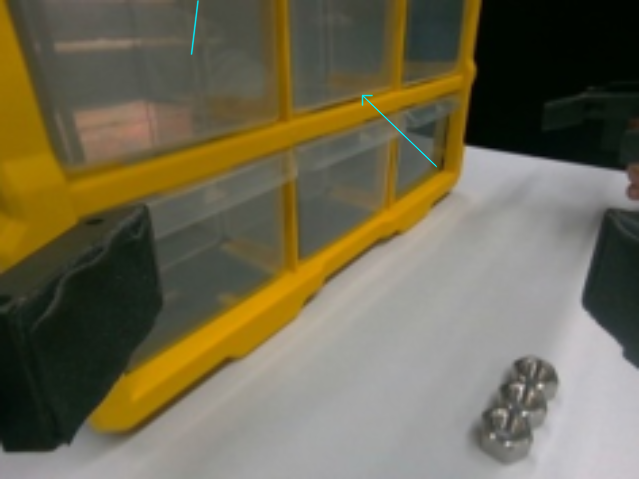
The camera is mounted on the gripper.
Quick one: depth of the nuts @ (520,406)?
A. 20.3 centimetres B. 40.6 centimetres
A. 20.3 centimetres
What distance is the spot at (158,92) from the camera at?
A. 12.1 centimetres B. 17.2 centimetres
B. 17.2 centimetres
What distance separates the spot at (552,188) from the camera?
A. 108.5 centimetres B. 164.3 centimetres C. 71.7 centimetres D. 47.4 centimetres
D. 47.4 centimetres
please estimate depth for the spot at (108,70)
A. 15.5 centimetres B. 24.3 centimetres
A. 15.5 centimetres
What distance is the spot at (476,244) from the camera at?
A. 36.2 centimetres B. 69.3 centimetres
A. 36.2 centimetres
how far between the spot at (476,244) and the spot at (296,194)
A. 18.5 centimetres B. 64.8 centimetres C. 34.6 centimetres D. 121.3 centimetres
A. 18.5 centimetres
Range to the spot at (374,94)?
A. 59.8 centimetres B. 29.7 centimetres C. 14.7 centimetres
B. 29.7 centimetres
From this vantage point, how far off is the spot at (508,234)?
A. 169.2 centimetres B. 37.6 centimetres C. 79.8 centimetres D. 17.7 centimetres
B. 37.6 centimetres
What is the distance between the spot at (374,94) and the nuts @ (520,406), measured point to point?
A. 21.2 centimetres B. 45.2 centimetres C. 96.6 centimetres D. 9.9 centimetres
A. 21.2 centimetres
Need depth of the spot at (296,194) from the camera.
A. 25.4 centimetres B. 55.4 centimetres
A. 25.4 centimetres
